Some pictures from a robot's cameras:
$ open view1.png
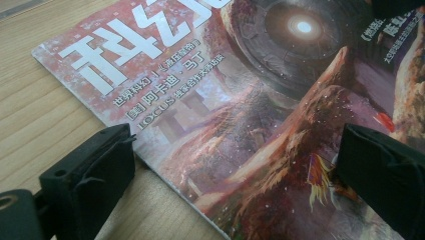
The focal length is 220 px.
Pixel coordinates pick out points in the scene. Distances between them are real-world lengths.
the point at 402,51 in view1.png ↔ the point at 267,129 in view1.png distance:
11 cm.
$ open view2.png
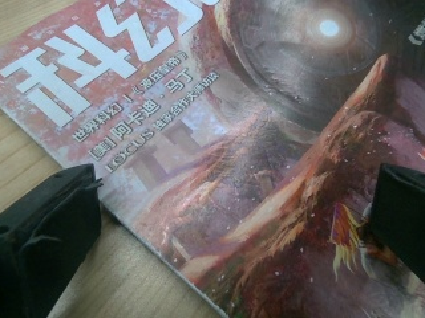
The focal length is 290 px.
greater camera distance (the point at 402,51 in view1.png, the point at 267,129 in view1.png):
The point at 402,51 in view1.png.
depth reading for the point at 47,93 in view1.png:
11 cm.
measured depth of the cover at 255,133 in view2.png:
11 cm.
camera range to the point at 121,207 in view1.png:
9 cm.
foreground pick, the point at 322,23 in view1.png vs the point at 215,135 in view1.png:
The point at 215,135 in view1.png.
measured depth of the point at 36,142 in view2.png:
11 cm.
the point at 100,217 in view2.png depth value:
10 cm.
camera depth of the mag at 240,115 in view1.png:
11 cm.
